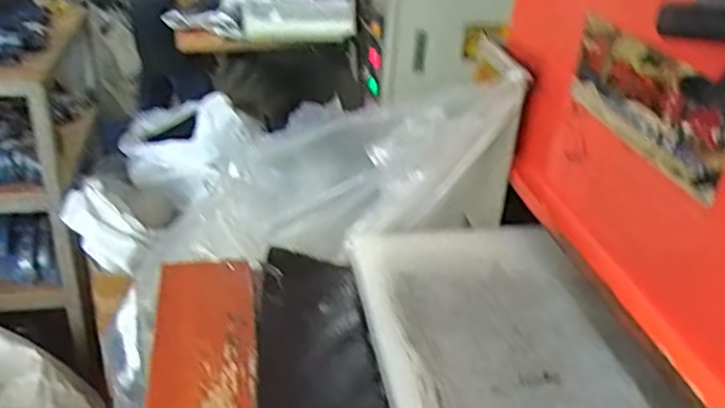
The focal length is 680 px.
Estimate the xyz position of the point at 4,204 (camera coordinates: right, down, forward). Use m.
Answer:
(-0.761, 0.001, 1.444)

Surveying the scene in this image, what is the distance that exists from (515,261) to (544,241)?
6.4cm

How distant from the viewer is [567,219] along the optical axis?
33.05 inches

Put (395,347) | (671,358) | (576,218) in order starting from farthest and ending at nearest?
(576,218) → (395,347) → (671,358)

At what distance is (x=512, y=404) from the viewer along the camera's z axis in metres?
0.670

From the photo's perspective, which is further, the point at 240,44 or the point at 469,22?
the point at 240,44

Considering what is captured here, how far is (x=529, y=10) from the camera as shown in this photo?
3.071 feet

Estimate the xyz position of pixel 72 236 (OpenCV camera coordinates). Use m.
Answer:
(-0.665, 0.075, 1.556)

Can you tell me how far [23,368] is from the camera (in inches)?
58.29

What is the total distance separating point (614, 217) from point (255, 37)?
1214 millimetres

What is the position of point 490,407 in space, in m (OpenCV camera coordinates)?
(0.125, 0.199, 0.664)

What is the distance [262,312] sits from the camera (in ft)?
2.571

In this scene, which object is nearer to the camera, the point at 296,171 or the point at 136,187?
the point at 296,171

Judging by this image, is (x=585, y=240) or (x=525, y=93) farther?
(x=525, y=93)

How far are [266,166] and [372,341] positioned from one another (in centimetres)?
54.7

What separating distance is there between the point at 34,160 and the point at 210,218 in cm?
56.2

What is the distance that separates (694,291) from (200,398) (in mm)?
478

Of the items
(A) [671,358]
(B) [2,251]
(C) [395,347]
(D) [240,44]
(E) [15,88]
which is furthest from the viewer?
(D) [240,44]

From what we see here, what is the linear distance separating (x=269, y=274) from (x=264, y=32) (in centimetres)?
103.5

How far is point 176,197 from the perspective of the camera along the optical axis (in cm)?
171.0

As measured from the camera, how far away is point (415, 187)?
0.922m

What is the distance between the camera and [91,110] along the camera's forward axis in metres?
1.844

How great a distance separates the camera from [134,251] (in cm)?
149.7
